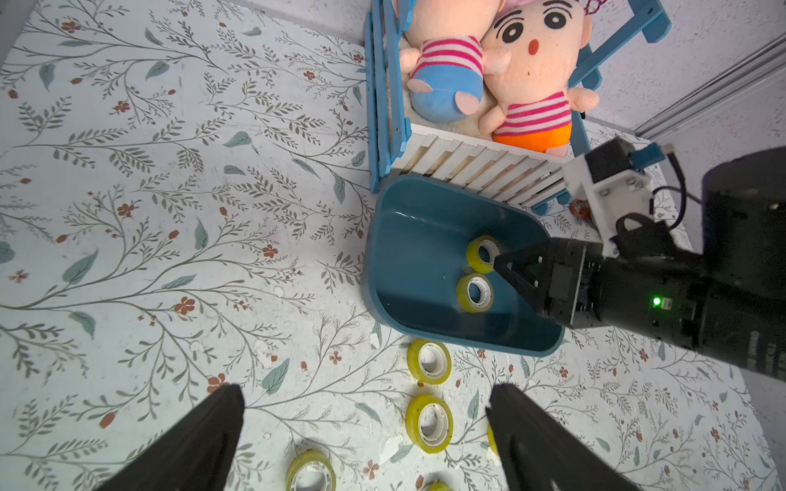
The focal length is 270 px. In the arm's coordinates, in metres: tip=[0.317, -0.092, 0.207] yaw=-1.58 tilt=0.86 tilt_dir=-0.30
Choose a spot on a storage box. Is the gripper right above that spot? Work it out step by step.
Storage box: at (416, 255)
Going straight down, the gripper lands at: (308, 366)
Error right in the picture ≈ 0.129 m
Error up in the picture ≈ 0.123 m
Picture right, in the arm's axes = (cos(yaw), sin(yaw)) = (cos(-1.58), sin(-1.58)) = (-0.009, -1.000)
Picture up, in the arm's axes = (-sin(yaw), cos(yaw)) = (1.000, -0.009)
Move = error right · picture right + error up · picture up = 0.129 · (-0.009, -1.000) + 0.123 · (1.000, -0.009) = (0.122, -0.130) m
Target = tip + move = (0.317, -0.092) + (0.122, -0.130) = (0.439, -0.222) m
Length of the move = √(0.122² + (-0.130)²) = 0.178 m
Lined up (within 0.02 m)? 0.178 ≥ 0.02, so no
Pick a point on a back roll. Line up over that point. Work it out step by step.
Back roll: at (482, 254)
Going straight down, the gripper lands at: (308, 366)
Error right in the picture ≈ 0.229 m
Error up in the picture ≈ 0.132 m
Picture right, in the arm's axes = (cos(yaw), sin(yaw)) = (cos(-1.58), sin(-1.58)) = (-0.009, -1.000)
Picture up, in the arm's axes = (-sin(yaw), cos(yaw)) = (1.000, -0.009)
Move = error right · picture right + error up · picture up = 0.229 · (-0.009, -1.000) + 0.132 · (1.000, -0.009) = (0.130, -0.230) m
Target = tip + move = (0.317, -0.092) + (0.130, -0.230) = (0.447, -0.322) m
Length of the move = √(0.130² + (-0.230)²) = 0.264 m
Lined up to begin with (within 0.02 m)? 0.264 ≥ 0.02, so no
